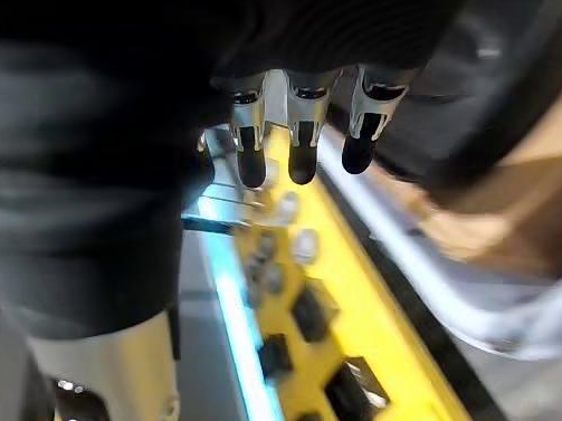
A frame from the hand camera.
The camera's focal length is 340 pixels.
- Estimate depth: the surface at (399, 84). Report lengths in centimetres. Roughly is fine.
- 11cm
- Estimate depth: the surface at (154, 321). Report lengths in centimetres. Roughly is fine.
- 8cm
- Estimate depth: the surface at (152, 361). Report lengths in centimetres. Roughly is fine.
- 8cm
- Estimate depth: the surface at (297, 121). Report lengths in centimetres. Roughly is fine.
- 15cm
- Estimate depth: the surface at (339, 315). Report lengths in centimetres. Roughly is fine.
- 68cm
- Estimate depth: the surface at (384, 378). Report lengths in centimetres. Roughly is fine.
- 56cm
